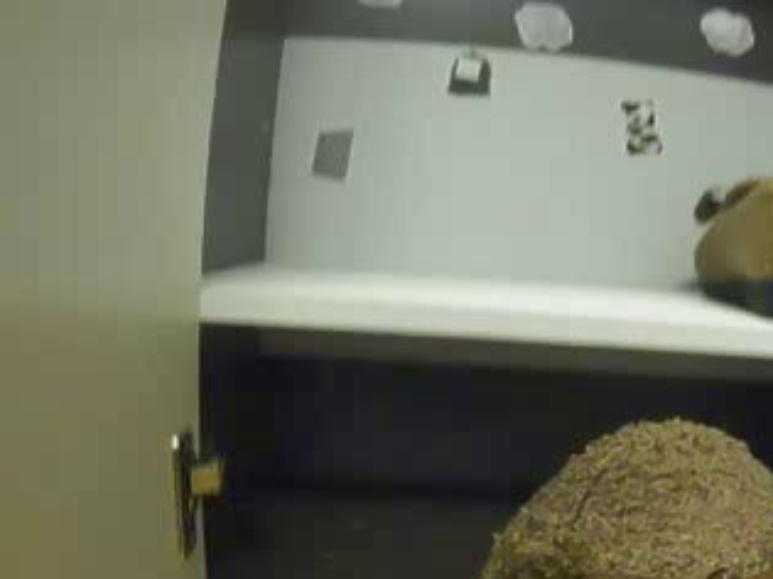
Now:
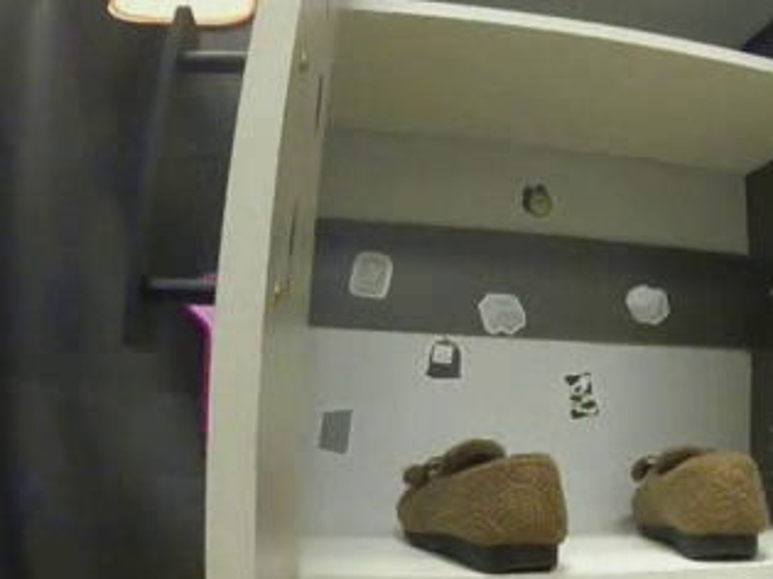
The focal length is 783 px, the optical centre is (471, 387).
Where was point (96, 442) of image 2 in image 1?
hidden
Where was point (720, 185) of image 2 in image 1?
out of view
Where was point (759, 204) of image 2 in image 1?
out of view
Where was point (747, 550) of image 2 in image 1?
out of view
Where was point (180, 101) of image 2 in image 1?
out of view
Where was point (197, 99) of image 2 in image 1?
out of view
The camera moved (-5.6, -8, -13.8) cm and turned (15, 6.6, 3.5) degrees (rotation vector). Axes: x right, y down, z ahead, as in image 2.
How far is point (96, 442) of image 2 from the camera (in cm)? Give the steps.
In image 1: hidden, so can't triangulate
Depth by eye ≈ 75.6 cm
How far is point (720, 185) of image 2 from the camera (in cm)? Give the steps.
In image 1: out of view, so can't triangulate
Depth by eye ≈ 80.7 cm
